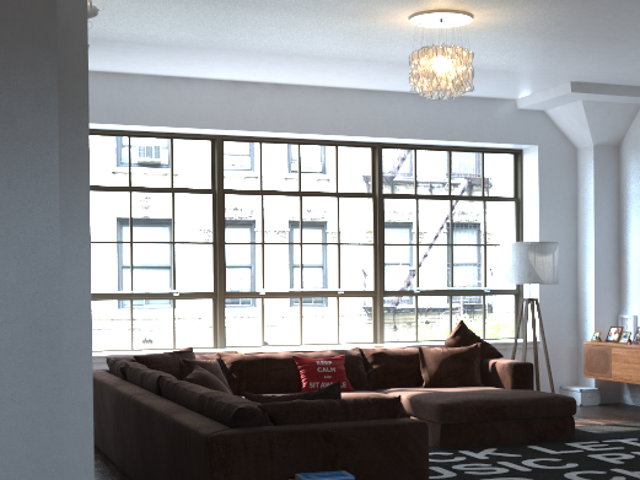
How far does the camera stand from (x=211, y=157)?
10004 millimetres

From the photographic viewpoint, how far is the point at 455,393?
8212mm

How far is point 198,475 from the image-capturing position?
15.7 ft

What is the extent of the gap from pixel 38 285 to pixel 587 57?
237 inches

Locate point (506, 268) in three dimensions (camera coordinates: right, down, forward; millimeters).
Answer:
(1742, 262, 10074)

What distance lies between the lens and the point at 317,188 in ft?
33.9

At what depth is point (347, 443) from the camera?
4831 mm

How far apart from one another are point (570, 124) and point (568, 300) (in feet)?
5.70

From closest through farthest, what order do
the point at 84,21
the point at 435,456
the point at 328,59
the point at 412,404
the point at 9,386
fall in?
the point at 9,386 < the point at 84,21 < the point at 435,456 < the point at 412,404 < the point at 328,59

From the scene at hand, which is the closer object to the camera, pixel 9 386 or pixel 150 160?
pixel 9 386

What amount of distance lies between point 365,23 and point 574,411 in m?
3.22

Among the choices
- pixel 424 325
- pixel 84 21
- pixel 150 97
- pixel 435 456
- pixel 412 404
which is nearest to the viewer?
pixel 84 21

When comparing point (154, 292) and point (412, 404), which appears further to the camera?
point (154, 292)

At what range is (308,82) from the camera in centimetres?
980

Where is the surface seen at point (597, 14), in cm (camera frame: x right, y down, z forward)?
(186, -151, 730)

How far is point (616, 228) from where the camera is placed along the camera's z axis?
1063cm

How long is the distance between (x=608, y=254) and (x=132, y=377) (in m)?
5.28

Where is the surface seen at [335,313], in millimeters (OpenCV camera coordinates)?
(154, 702, 10350)

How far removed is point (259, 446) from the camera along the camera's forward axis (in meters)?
4.70

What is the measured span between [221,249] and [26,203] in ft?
20.3

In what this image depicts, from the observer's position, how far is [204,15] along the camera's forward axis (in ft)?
24.3

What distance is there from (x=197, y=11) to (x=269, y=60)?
1595mm

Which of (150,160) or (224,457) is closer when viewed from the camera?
(224,457)
